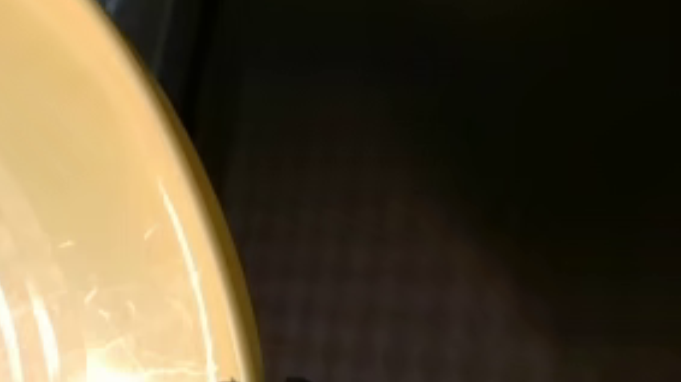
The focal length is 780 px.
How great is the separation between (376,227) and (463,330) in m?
0.063

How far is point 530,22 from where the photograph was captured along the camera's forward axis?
0.318 m

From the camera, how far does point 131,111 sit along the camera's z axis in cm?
11.1

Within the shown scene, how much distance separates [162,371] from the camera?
116 mm

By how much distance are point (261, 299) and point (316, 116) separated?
94 mm

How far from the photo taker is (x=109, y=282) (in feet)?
0.389

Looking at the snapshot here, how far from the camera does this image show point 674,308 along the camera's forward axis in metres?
0.257

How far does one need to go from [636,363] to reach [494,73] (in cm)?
12.4

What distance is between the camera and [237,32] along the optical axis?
1.469 ft

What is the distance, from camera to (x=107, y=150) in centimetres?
11.5

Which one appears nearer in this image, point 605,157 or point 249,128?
point 605,157

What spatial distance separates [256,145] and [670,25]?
20.8cm

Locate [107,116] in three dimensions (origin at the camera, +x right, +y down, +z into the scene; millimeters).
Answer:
(-35, -11, 114)

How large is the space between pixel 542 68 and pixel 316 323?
0.476ft

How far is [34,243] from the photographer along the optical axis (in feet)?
0.404

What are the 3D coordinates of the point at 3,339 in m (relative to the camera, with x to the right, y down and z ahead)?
(-0.056, 0.025, 0.125)

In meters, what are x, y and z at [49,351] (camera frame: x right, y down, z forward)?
(-0.047, 0.026, 0.123)

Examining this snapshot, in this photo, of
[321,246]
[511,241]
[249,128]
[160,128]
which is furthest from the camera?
[249,128]

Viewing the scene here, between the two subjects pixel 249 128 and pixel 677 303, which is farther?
pixel 249 128

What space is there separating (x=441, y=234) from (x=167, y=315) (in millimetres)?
217

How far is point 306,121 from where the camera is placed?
0.390 m

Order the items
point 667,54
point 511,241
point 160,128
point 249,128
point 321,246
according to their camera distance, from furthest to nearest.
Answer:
1. point 249,128
2. point 321,246
3. point 511,241
4. point 667,54
5. point 160,128

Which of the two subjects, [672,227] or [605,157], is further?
[605,157]
